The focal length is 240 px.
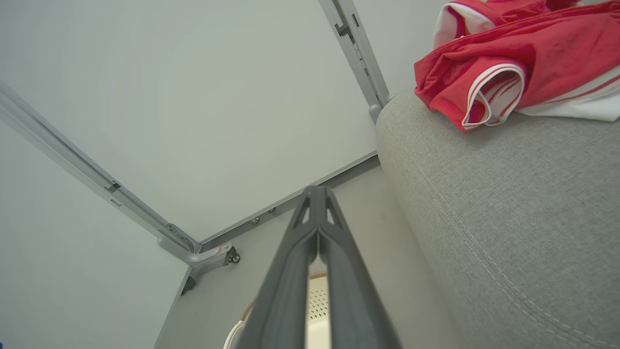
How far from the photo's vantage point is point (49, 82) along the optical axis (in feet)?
2.315

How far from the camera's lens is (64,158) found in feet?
2.519

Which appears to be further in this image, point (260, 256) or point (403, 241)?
point (260, 256)

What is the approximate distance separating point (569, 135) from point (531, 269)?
0.433ft

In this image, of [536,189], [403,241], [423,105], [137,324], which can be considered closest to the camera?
[536,189]

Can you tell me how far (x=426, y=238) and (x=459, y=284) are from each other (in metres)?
0.075

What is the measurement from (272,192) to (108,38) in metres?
0.710

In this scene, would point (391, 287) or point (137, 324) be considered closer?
point (391, 287)

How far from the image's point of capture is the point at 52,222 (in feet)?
2.094

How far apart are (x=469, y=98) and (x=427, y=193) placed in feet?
0.391

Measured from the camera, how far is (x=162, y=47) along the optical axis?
679 millimetres

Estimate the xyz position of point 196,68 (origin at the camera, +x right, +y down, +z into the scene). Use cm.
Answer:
(-34.2, -32.2, 71.4)

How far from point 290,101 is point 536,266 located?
2.360ft

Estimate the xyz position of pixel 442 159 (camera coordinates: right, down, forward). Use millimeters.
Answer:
(168, -18, 296)

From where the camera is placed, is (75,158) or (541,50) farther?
(75,158)

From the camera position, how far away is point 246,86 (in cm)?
74.9

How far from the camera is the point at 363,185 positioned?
894 mm

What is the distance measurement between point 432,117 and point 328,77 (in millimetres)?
459

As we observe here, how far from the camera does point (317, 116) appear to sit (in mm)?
807

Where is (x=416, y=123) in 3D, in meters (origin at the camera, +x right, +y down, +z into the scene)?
(0.173, -0.082, 0.378)

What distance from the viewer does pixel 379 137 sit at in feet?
1.670

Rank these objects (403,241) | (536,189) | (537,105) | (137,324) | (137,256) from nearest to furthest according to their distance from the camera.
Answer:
(536,189)
(537,105)
(403,241)
(137,324)
(137,256)

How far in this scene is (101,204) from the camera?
2.556 feet
